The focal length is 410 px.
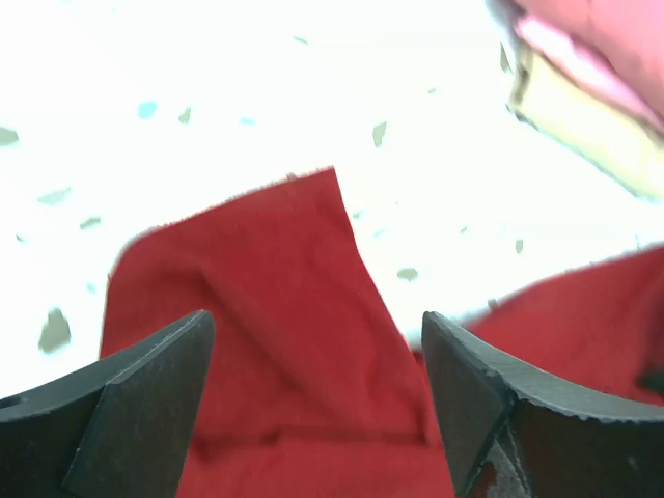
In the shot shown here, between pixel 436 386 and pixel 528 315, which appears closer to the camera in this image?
pixel 436 386

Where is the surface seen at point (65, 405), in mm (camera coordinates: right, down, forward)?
(-47, 26, 69)

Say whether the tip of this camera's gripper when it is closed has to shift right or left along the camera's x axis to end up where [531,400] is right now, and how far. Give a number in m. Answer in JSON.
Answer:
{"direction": "right", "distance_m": 0.042}

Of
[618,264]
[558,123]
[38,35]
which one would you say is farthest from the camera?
[618,264]

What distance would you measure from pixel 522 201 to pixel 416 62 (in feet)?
0.474

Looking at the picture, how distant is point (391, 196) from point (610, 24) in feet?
0.671

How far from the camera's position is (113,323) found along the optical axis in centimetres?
21.8

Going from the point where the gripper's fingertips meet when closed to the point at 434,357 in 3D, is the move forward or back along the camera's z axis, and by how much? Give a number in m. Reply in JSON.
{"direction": "back", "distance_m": 0.018}

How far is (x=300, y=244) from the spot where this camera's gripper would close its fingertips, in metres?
0.115

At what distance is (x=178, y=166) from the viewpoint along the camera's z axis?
0.758 feet

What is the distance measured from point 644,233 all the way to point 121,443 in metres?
0.488

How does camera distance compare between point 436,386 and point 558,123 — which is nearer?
point 436,386

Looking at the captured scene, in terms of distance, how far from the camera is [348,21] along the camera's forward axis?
272 mm

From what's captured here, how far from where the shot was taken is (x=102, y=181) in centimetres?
21.6

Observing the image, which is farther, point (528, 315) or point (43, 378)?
point (528, 315)

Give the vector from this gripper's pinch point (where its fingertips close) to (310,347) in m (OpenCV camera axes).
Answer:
(-0.010, 0.036, 0.111)

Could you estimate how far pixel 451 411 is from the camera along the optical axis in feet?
0.369

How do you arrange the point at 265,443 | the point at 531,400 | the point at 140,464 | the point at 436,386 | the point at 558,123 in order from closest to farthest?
the point at 531,400
the point at 140,464
the point at 436,386
the point at 265,443
the point at 558,123

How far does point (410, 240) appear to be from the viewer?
0.296m

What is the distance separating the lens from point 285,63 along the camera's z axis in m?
0.255

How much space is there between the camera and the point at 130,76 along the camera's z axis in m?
0.220

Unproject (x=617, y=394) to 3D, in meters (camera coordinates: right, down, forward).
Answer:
(0.260, 0.133, 0.373)

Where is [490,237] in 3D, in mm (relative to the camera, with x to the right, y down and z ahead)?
(123, -12, 327)

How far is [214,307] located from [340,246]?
8.9 cm

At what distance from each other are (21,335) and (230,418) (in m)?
0.118

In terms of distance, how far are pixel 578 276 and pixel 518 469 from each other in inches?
13.51

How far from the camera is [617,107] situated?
340mm
